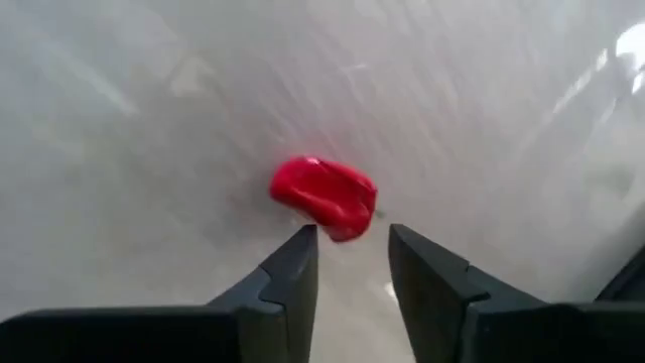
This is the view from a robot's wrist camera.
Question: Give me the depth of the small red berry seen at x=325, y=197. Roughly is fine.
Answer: 110 millimetres

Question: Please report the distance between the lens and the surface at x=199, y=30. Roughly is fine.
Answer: 107 millimetres

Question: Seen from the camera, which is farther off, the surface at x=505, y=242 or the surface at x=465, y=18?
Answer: The surface at x=505, y=242

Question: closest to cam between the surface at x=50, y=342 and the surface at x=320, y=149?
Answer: The surface at x=50, y=342

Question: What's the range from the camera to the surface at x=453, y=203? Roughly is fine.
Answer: 147 millimetres

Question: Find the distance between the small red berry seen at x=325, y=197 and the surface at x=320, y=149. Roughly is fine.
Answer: 23 millimetres

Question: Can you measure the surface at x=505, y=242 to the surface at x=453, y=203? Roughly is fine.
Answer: 39 millimetres

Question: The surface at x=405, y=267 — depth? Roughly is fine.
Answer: 89 millimetres

